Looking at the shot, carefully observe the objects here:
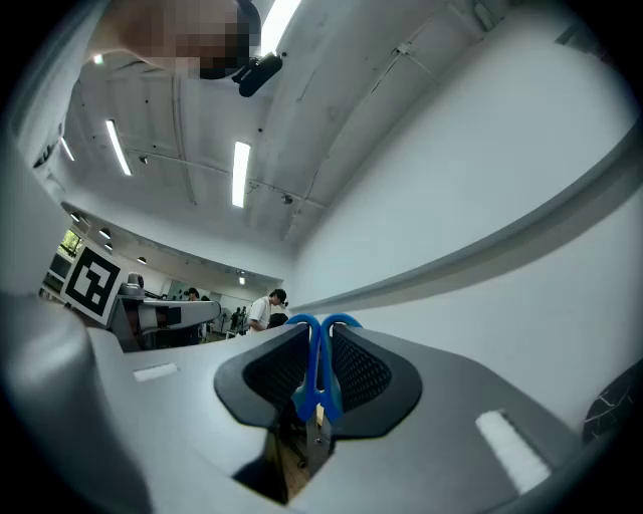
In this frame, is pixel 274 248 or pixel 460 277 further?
pixel 274 248

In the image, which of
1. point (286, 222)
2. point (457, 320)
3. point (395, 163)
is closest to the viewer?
point (457, 320)

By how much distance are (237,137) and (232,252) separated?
228.0 cm

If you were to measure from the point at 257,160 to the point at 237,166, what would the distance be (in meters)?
0.529

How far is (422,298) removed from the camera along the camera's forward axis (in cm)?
80.8

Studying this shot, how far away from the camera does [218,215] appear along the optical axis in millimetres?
3170

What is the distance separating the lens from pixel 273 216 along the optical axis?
312.6cm

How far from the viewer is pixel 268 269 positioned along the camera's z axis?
330.8 centimetres

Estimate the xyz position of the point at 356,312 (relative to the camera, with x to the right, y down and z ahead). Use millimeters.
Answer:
(307, 571, 1347)

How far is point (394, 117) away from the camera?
1.212 m

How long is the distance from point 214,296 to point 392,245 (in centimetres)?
592.2

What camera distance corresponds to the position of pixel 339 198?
85.01 inches

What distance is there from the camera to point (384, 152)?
1.353 m

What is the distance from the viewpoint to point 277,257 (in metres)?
3.506

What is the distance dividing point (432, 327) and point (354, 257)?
2.785 feet

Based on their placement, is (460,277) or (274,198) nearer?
(460,277)

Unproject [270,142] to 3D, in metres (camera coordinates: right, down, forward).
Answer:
(-0.720, -1.507, 1.751)
